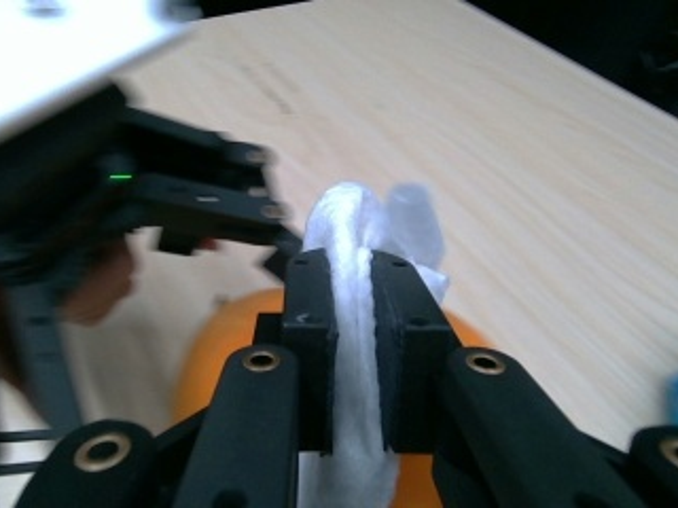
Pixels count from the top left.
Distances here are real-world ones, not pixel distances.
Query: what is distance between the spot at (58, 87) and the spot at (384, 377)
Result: 0.087 meters
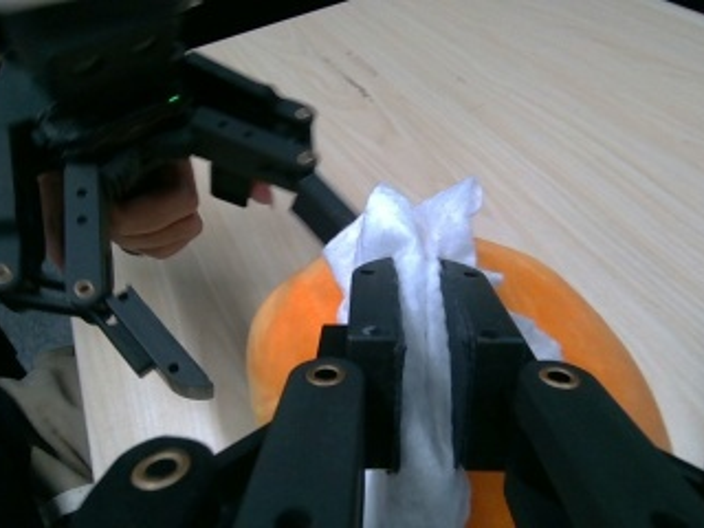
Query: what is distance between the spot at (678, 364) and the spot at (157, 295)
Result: 0.287 meters
